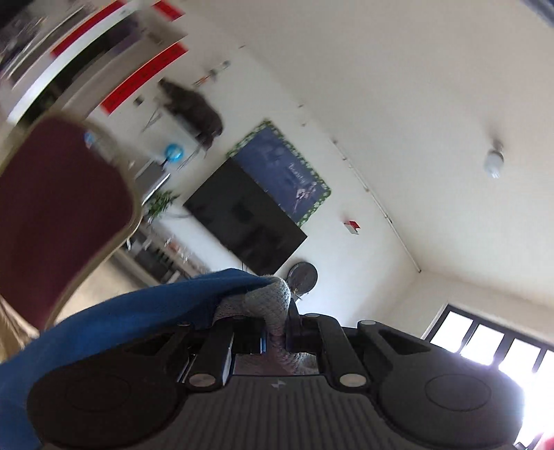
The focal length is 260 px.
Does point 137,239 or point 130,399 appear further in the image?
point 137,239

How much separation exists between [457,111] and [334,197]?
176.0cm

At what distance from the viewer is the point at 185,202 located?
2381mm

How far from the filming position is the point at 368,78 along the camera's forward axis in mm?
1781

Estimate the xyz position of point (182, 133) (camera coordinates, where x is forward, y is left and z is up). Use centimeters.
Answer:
(226.8, 96.8, 109.3)

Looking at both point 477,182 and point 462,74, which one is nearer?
point 462,74

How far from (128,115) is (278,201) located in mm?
1877

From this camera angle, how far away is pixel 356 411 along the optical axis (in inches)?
1.92

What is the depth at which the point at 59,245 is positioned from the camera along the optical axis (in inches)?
15.29

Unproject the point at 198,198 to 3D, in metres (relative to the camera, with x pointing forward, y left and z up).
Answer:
(2.415, 0.796, 0.434)

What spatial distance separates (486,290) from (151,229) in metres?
3.889

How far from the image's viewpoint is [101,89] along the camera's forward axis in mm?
1995

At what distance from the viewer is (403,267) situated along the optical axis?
11.339 ft

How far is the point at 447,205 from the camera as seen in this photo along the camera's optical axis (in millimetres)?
2194

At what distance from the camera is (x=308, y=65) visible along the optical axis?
2091 millimetres

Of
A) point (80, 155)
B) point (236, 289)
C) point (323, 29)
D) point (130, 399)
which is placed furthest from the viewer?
point (323, 29)

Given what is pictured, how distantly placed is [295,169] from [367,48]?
1.526 meters
